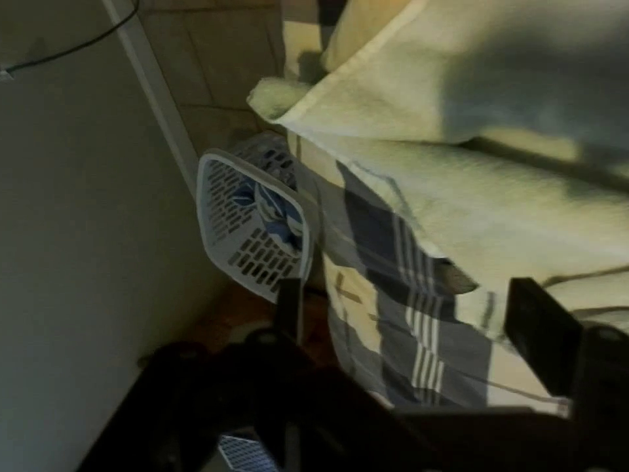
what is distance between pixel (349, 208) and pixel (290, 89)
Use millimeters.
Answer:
Roughly 164 millimeters.
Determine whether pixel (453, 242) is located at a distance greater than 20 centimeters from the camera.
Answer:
Yes.
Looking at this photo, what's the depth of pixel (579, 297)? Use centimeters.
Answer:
Roughly 30.3 centimeters.
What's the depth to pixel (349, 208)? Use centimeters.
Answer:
Roughly 47.9 centimeters.
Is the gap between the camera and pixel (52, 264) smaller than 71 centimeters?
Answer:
No.
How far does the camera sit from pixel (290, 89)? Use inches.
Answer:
Roughly 13.6 inches.
